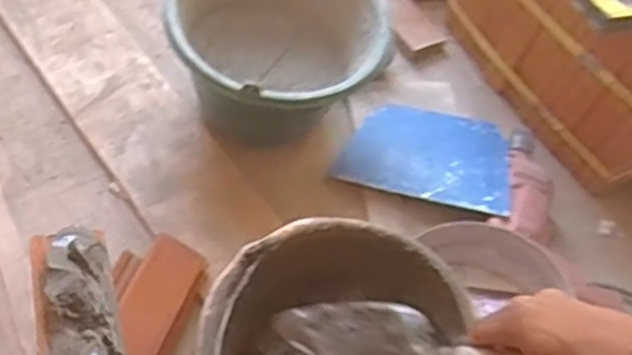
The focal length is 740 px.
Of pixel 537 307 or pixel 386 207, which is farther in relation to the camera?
pixel 386 207

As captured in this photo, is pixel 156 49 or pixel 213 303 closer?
pixel 213 303

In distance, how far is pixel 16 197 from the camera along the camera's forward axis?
89.1 centimetres

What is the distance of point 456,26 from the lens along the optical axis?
1.150m

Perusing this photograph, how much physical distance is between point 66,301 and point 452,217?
55.4 centimetres

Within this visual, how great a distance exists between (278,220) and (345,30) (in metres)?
0.264

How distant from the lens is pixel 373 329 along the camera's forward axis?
63.6 cm

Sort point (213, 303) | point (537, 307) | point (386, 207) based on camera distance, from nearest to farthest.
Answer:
1. point (537, 307)
2. point (213, 303)
3. point (386, 207)

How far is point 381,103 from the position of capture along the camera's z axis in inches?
41.75

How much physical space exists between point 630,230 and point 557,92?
195 mm

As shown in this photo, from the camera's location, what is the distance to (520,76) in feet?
3.537

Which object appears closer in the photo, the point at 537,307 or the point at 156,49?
the point at 537,307

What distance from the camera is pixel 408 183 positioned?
3.216 feet

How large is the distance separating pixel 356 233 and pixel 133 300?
0.264 meters

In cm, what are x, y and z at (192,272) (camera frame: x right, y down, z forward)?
(-14.1, 10.8, 82.9)

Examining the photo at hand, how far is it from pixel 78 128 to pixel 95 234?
41.6cm

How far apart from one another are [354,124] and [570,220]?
0.292 meters

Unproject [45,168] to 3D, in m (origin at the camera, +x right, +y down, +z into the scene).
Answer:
(-0.356, -0.011, 0.927)

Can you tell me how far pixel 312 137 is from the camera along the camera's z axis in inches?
40.61

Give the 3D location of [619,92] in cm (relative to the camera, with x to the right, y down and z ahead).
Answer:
(34.2, -10.0, 95.2)

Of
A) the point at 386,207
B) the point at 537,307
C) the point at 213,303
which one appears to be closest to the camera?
the point at 537,307

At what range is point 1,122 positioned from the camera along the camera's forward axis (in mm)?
947

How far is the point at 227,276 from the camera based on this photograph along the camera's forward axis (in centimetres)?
70.0
